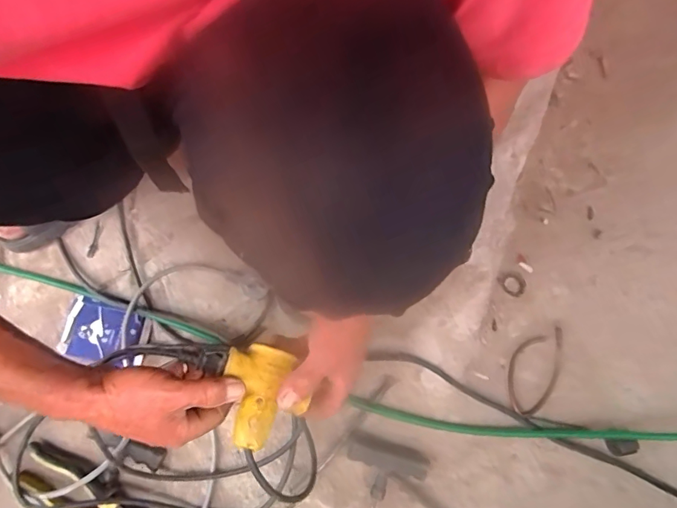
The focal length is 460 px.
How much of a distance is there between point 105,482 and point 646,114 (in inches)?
37.07

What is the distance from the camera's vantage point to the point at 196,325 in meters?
0.581

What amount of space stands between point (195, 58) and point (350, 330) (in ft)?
0.789

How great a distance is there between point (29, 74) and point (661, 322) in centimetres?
74.4

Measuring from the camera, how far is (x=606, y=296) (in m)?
0.651

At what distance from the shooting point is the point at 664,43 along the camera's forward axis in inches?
33.95

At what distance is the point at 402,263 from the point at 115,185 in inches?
20.42

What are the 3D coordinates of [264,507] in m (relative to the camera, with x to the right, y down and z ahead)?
(-0.088, 0.300, 0.512)

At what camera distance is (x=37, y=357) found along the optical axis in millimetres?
327

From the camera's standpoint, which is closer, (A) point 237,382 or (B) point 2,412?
(A) point 237,382

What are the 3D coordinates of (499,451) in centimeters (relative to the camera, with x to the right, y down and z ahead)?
(19.5, 24.5, 55.7)

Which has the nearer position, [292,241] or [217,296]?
[292,241]

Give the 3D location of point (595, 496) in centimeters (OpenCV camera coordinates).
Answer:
(30.5, 29.1, 54.3)

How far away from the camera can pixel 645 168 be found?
0.744m

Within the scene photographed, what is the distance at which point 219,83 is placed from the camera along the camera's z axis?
0.278 metres

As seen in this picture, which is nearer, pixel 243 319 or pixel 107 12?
pixel 107 12

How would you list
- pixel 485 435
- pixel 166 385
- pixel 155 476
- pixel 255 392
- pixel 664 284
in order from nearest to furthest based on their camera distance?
pixel 166 385 → pixel 255 392 → pixel 155 476 → pixel 485 435 → pixel 664 284

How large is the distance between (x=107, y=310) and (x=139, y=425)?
293mm

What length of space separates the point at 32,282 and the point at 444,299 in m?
0.560

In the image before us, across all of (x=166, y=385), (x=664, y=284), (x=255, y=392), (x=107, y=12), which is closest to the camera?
(x=107, y=12)

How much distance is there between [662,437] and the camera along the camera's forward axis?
541 mm

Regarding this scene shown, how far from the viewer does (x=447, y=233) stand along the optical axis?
21.0cm

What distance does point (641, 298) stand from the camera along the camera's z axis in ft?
2.141
